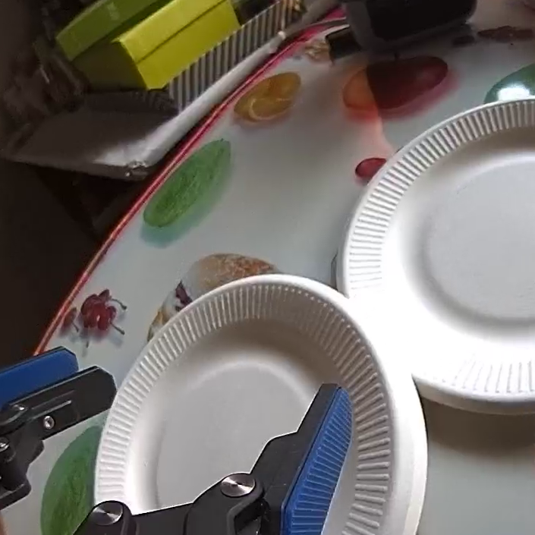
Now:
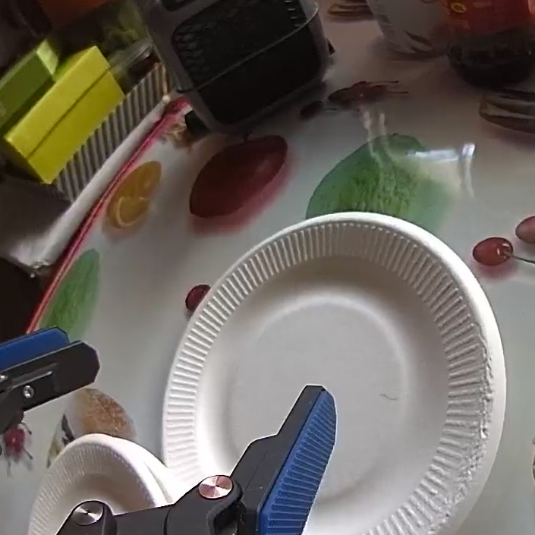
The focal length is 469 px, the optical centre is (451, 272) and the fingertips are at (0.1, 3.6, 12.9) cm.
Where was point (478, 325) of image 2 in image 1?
out of view
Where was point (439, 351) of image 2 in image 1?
out of view
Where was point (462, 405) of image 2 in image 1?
out of view
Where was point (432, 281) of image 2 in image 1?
out of view
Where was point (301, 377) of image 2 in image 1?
[508, 222]
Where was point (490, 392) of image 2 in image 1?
out of view
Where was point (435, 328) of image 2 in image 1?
out of view
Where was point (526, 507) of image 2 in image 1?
out of view
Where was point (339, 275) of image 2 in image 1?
out of view
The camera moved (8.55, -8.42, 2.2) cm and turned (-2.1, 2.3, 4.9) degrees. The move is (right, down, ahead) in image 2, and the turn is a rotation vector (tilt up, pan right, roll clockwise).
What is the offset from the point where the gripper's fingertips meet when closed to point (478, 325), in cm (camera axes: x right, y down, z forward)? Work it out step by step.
Same point in image 1: out of view, so can't triangulate
Depth by eye ~ 17.5 cm
Right of the camera = (x - centre x) * depth / focal length = (478 - 451) * 17.5 / 469 = 1.0 cm
Down from the camera = (y - centre y) * depth / focal length = (325 - 272) * 17.5 / 469 = 2.0 cm
From the fingertips = (right, down, depth) - fingertips = (1.0, 2.0, 17.5) - (0.1, 3.6, 12.9) = (0.9, -1.6, 4.6) cm
Would the fingertips close on that exact spot? no
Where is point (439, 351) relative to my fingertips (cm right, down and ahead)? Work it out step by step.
Same point in image 1: out of view, so can't triangulate
Depth by eye ~ 18.3 cm
Right of the camera = (x - centre x) * depth / focal length = (439 - 451) * 18.3 / 469 = -0.5 cm
Down from the camera = (y - centre y) * depth / focal length = (351 - 272) * 18.3 / 469 = 3.1 cm
From the fingertips = (right, down, depth) - fingertips = (-0.5, 3.1, 18.3) - (0.1, 3.6, 12.9) = (-0.6, -0.5, 5.4) cm
Would the fingertips close on that exact spot? no
